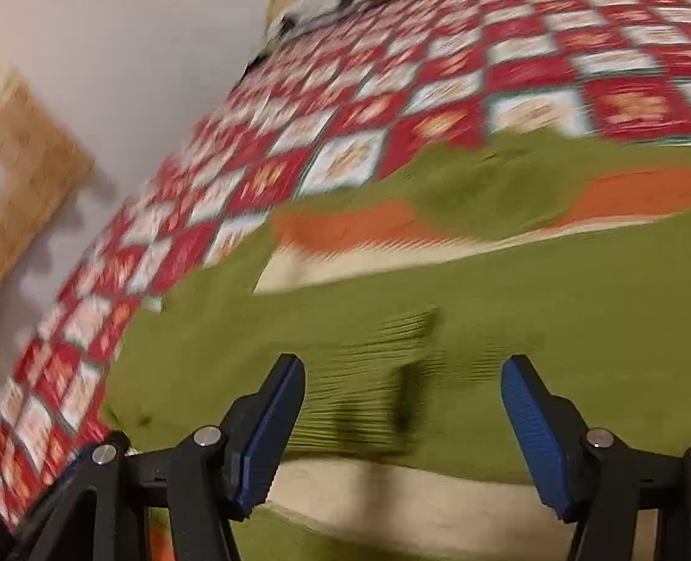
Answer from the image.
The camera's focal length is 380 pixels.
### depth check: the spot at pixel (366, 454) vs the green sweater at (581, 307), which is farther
the spot at pixel (366, 454)

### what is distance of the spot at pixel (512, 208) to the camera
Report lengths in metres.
roughly 0.173 metres

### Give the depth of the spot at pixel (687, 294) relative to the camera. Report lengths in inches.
roughly 3.7 inches

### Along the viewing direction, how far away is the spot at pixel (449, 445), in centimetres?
roughly 12.0 centimetres

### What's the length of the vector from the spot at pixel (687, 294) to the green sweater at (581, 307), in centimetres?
roughly 4.4 centimetres

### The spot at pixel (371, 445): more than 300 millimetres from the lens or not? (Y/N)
N

